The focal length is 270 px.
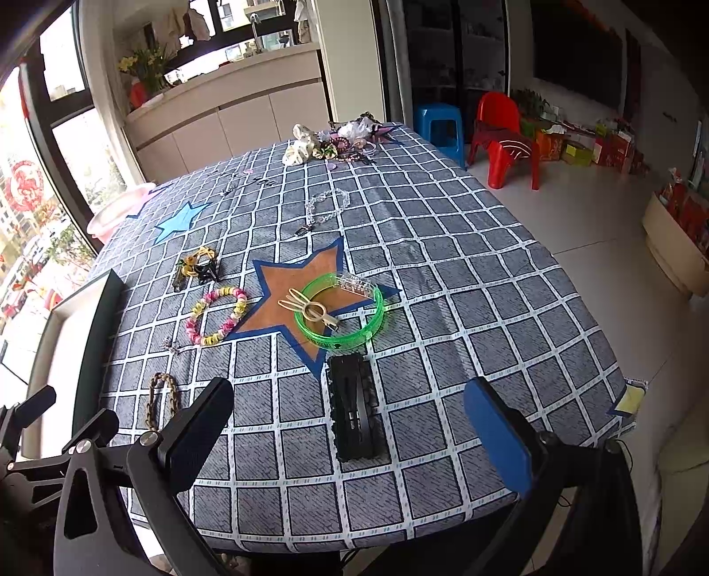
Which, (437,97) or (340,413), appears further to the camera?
(437,97)

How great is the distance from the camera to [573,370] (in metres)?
0.17

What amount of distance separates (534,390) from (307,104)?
1529 millimetres

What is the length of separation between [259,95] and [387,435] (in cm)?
153.8

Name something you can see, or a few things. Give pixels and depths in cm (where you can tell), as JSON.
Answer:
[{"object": "green bangle", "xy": [339, 317]}, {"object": "black hair clip", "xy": [355, 410], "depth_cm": 18.0}]

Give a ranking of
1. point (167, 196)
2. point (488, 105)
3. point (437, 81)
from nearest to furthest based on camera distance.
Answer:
1. point (167, 196)
2. point (488, 105)
3. point (437, 81)

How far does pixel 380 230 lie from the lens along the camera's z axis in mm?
303

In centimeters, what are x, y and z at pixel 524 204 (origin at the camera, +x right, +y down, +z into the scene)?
(100.0, -55.5, 122.7)

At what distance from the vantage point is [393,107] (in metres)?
1.15

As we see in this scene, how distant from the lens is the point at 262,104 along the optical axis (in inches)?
43.21

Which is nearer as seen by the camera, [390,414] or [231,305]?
[390,414]

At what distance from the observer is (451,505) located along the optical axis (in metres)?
0.13

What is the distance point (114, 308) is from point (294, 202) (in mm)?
312

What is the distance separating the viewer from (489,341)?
0.650 ft

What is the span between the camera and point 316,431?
0.17 meters

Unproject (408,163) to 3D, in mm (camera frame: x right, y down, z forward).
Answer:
(108, -244, 425)

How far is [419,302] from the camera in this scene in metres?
0.23

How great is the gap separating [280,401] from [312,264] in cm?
14.4
